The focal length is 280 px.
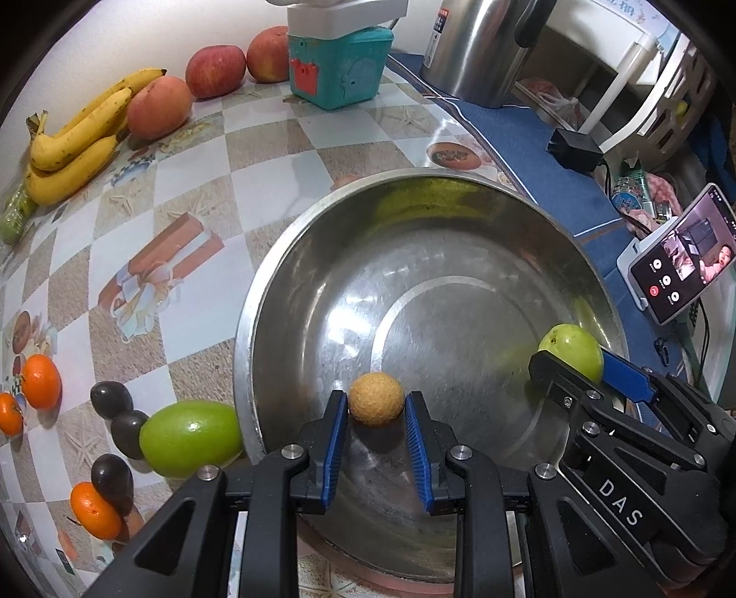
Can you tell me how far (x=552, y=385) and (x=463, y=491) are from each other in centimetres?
8.4

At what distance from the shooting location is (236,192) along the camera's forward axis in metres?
0.163

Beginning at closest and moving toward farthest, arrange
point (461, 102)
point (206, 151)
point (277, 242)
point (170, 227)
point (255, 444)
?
1. point (255, 444)
2. point (277, 242)
3. point (170, 227)
4. point (206, 151)
5. point (461, 102)

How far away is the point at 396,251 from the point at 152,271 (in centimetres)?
15.8

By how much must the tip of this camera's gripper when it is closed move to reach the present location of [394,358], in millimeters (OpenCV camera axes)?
(12, -17, 17)

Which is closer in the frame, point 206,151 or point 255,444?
point 255,444

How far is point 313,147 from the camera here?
186 millimetres

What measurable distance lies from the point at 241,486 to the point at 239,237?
0.141 m

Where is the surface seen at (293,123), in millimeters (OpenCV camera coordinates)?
(-70, -177, 195)

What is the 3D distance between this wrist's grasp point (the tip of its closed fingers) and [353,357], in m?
0.025

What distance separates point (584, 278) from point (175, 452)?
258 millimetres

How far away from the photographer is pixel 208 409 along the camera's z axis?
0.103 meters

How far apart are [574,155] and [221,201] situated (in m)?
0.373

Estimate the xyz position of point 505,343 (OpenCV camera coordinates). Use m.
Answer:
(0.082, 0.012, 0.160)

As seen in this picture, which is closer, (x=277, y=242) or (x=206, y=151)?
(x=277, y=242)

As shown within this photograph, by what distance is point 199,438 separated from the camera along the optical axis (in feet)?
0.310

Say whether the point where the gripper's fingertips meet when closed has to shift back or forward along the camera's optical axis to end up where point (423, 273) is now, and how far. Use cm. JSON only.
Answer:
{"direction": "forward", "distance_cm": 3.5}

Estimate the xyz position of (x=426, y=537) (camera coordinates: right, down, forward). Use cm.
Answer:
(2.7, 10.9, 11.3)

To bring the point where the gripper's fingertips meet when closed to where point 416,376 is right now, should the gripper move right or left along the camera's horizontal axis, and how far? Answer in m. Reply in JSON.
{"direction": "right", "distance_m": 0.023}

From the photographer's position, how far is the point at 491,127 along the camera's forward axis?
242 millimetres

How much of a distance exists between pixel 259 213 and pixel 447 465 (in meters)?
0.170

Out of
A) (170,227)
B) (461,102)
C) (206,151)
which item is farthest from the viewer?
(461,102)

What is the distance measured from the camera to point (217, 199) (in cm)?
16.0

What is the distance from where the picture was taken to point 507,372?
155mm

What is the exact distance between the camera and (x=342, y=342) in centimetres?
14.6

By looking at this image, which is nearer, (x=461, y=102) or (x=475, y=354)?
(x=475, y=354)

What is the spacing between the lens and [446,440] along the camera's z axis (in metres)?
0.085
